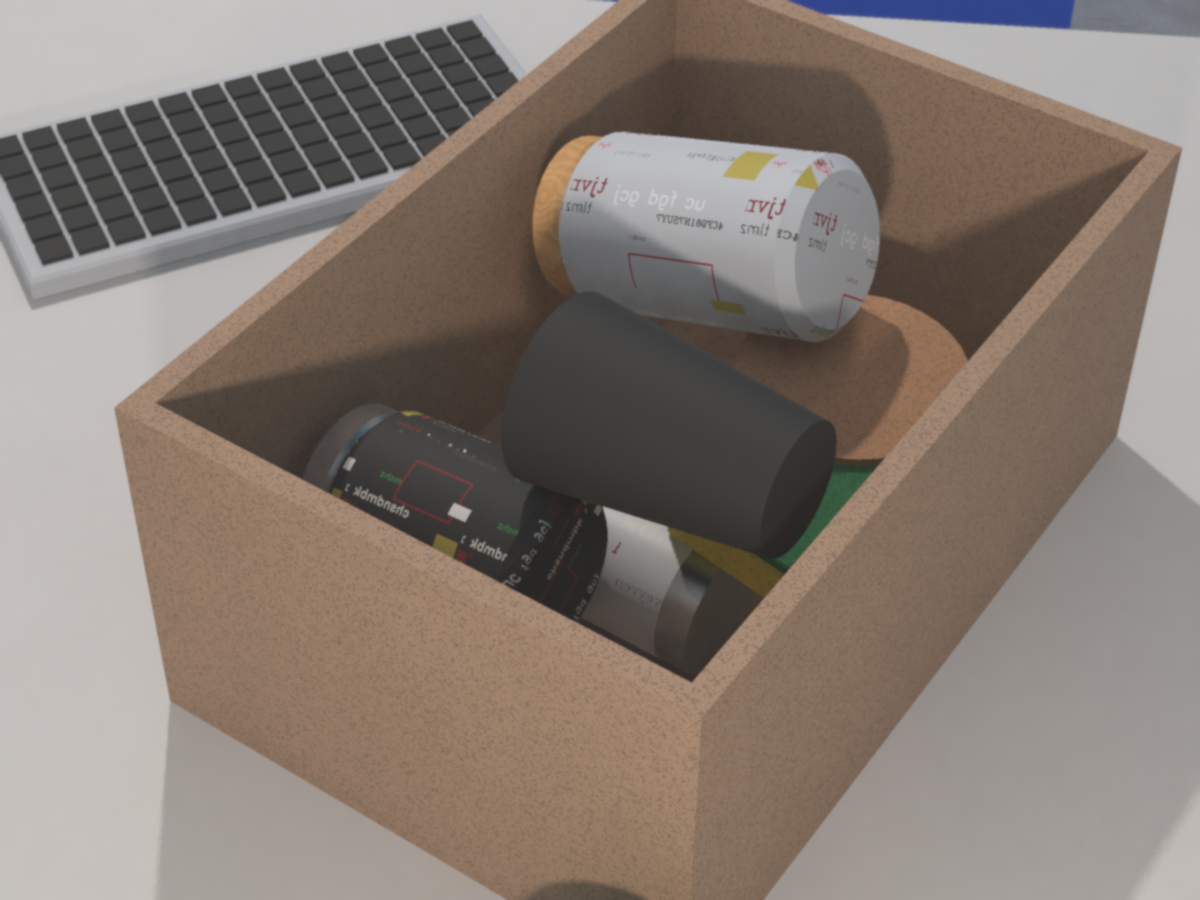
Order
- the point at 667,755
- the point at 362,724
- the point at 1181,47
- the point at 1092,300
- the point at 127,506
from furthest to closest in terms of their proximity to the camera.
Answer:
the point at 1181,47 > the point at 127,506 > the point at 1092,300 > the point at 362,724 > the point at 667,755

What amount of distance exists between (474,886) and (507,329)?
11.11 inches

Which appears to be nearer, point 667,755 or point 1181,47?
point 667,755

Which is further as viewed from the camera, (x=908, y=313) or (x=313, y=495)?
(x=908, y=313)

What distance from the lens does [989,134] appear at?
3.340 feet

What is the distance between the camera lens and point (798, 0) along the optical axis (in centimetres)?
236.1

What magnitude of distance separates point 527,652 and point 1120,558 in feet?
1.184

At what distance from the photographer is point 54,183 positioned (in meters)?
1.201

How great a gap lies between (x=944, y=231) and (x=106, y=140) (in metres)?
0.460

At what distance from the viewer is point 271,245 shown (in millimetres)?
1192

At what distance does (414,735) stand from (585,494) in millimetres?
112

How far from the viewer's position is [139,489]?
2.884ft

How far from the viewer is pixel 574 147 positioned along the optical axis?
3.303 ft

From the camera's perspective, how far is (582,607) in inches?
37.23

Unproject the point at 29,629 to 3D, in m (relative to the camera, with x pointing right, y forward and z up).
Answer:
(-0.249, 1.000, -0.078)

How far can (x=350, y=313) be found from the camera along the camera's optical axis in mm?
947

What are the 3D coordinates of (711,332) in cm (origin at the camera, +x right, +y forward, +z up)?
(5.6, 114.1, 5.9)
